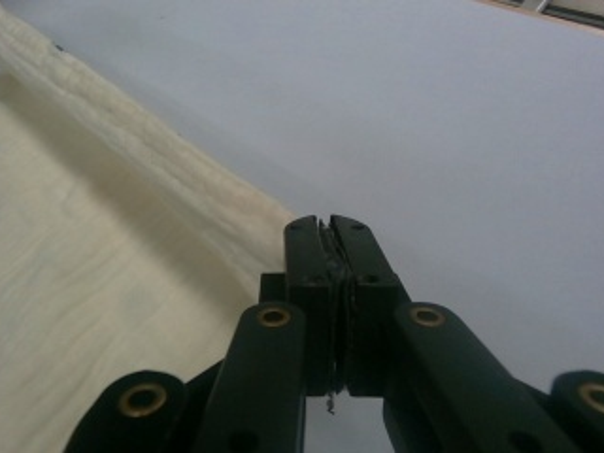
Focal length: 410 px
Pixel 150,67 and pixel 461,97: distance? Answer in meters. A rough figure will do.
0.20 meters.
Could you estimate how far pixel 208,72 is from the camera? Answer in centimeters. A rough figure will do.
27 centimeters.
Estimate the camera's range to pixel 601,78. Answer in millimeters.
239 millimeters.
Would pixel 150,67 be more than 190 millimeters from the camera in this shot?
Yep.
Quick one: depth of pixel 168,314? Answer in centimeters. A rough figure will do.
18 centimeters.
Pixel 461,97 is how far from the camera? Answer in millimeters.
240 millimeters.
